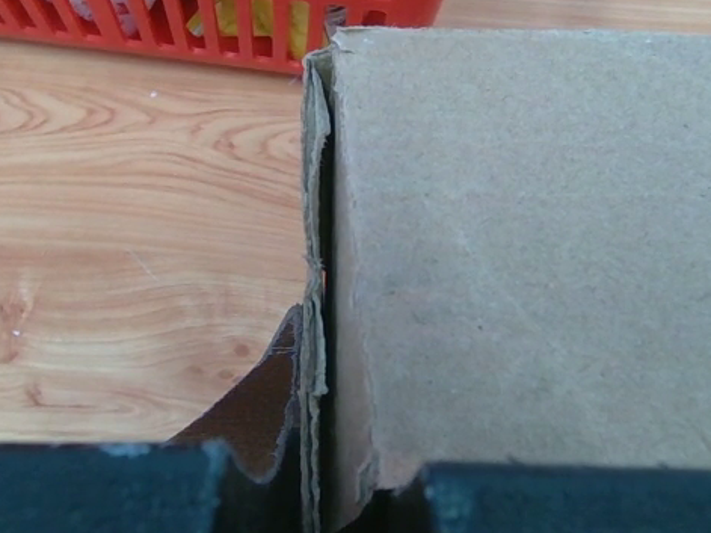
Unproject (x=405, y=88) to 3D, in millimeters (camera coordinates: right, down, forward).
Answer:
(8, -28, 103)

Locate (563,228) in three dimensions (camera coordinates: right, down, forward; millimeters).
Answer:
(28, -5, 90)

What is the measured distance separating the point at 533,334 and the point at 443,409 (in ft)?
0.052

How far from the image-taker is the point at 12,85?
289 mm

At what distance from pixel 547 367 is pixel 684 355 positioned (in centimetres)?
1.7

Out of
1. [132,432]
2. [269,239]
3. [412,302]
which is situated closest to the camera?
[412,302]

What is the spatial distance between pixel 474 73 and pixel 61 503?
9.3 cm

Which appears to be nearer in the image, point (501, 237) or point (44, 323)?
point (501, 237)

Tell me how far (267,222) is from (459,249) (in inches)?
7.49

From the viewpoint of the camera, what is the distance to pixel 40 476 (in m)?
0.032

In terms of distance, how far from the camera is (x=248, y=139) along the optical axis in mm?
285

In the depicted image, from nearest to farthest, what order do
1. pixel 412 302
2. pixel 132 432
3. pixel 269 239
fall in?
pixel 412 302, pixel 132 432, pixel 269 239

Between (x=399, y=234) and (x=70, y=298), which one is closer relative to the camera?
(x=399, y=234)

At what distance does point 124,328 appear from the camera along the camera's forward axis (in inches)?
9.85

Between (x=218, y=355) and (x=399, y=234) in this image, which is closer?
(x=399, y=234)

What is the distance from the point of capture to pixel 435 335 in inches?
3.15

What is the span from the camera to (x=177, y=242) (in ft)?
0.869

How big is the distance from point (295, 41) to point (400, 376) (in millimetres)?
219

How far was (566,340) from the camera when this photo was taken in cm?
8.0

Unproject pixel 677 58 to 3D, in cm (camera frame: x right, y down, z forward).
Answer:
(5.5, -3.6, 11.1)

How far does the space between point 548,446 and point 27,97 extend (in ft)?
0.952

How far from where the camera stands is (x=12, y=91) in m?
0.288

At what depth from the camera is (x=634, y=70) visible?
4.28 inches
